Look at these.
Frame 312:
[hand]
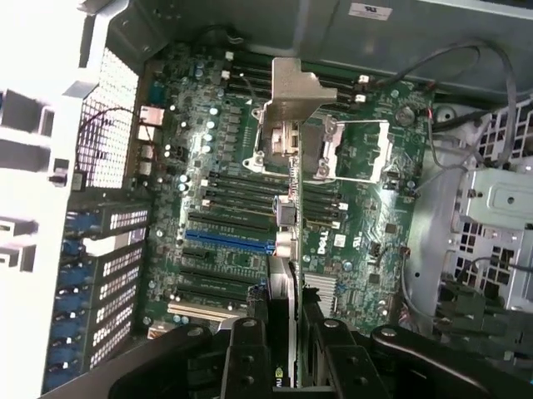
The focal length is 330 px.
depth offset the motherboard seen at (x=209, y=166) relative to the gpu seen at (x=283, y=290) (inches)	8.4
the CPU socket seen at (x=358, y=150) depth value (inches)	14.0
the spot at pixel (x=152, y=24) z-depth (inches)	10.6
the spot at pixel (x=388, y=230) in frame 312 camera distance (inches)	14.0
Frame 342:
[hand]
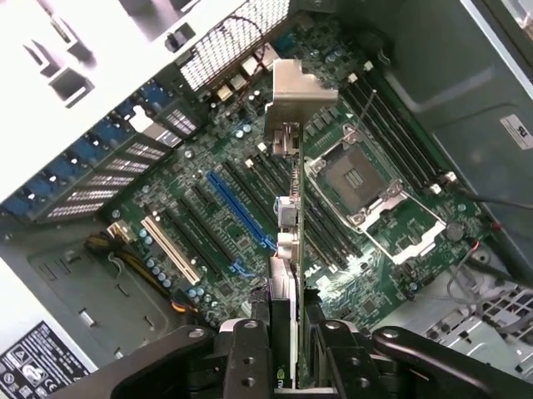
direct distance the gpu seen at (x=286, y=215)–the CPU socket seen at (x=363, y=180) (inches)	8.7
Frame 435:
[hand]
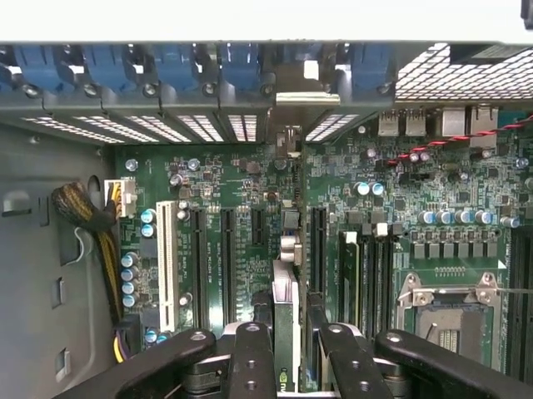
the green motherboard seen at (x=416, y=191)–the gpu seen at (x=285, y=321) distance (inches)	5.8
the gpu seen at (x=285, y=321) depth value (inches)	5.1
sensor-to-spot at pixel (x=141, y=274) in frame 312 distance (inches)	14.2
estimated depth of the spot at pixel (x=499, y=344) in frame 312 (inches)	11.2
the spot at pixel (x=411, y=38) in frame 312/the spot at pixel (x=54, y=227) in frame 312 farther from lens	spot at pixel (x=411, y=38) in frame 312
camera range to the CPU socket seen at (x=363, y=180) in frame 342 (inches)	13.7
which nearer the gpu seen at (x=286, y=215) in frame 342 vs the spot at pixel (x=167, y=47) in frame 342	gpu seen at (x=286, y=215) in frame 342
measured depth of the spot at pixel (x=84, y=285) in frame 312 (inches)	10.0
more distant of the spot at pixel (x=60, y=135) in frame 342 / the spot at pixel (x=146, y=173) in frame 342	spot at pixel (x=146, y=173) in frame 342
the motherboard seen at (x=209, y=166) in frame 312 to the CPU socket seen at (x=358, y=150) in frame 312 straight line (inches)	6.4
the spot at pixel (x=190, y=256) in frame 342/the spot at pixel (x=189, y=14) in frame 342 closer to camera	spot at pixel (x=189, y=14) in frame 342
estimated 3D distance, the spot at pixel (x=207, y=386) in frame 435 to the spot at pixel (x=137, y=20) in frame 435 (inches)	3.8
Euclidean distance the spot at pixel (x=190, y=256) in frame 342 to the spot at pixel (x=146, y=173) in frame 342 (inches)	3.9
